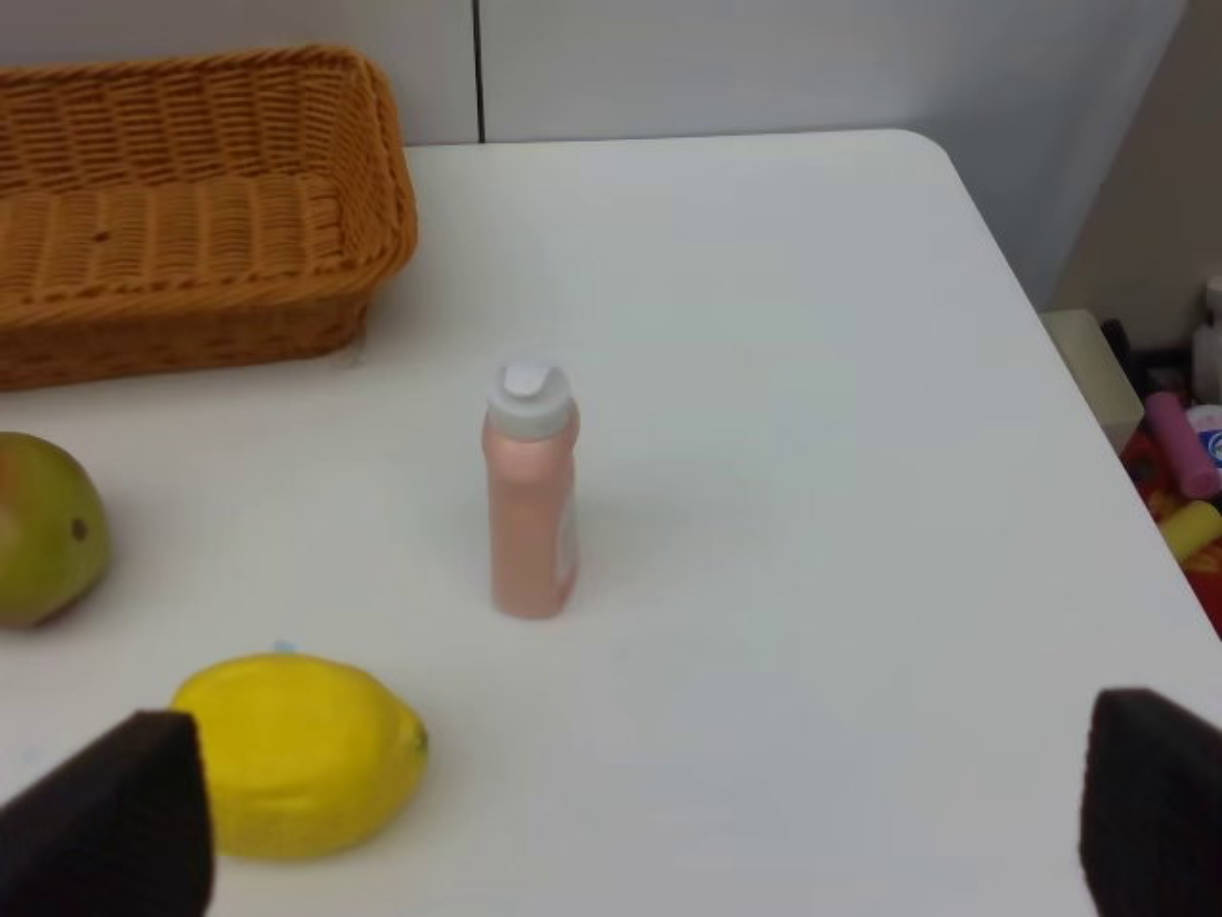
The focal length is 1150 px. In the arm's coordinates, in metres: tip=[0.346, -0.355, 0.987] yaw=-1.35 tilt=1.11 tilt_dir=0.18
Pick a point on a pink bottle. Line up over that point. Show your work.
Pink bottle: at (531, 493)
Spot straight below the gripper: below the picture
Offset right in the picture: about -0.020 m
Offset up in the picture: about 0.205 m
Picture right, in the arm's axes = (cos(yaw), sin(yaw)) = (cos(-1.35), sin(-1.35)) = (0.219, -0.976)
Picture up, in the arm's axes = (-sin(yaw), cos(yaw)) = (0.976, 0.219)
Move = offset right * picture right + offset up * picture up = -0.020 * (0.219, -0.976) + 0.205 * (0.976, 0.219) = (0.196, 0.064) m
Target = tip + move = (0.346, -0.355) + (0.196, 0.064) = (0.542, -0.291) m
Distance to move = sqrt(0.196^2 + 0.064^2) = 0.206 m
Lined up before the move (within 0.02 m)? 0.206 >= 0.02, so no
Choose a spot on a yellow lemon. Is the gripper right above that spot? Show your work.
Yellow lemon: at (308, 751)
Spot straight below the gripper: below the picture
Offset right in the picture: about -0.083 m
Offset up in the picture: about 0.110 m
Picture right, in the arm's axes = (cos(yaw), sin(yaw)) = (cos(-1.35), sin(-1.35)) = (0.219, -0.976)
Picture up, in the arm's axes = (-sin(yaw), cos(yaw)) = (0.976, 0.219)
Move = offset right * picture right + offset up * picture up = -0.083 * (0.219, -0.976) + 0.110 * (0.976, 0.219) = (0.089, 0.105) m
Target = tip + move = (0.346, -0.355) + (0.089, 0.105) = (0.435, -0.250) m
Distance to move = sqrt(0.089^2 + 0.105^2) = 0.138 m
Lined up (within 0.02 m)? 0.138 >= 0.02, so no
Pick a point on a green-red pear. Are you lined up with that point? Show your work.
Green-red pear: at (42, 526)
Spot straight below the gripper: below the picture
Offset right in the picture: about -0.190 m
Offset up in the picture: about 0.199 m
Picture right, in the arm's axes = (cos(yaw), sin(yaw)) = (cos(-1.35), sin(-1.35)) = (0.219, -0.976)
Picture up, in the arm's axes = (-sin(yaw), cos(yaw)) = (0.976, 0.219)
Move = offset right * picture right + offset up * picture up = -0.190 * (0.219, -0.976) + 0.199 * (0.976, 0.219) = (0.153, 0.229) m
Target = tip + move = (0.346, -0.355) + (0.153, 0.229) = (0.499, -0.126) m
Distance to move = sqrt(0.153^2 + 0.229^2) = 0.275 m
Lined up (within 0.02 m)? 0.275 >= 0.02, so no
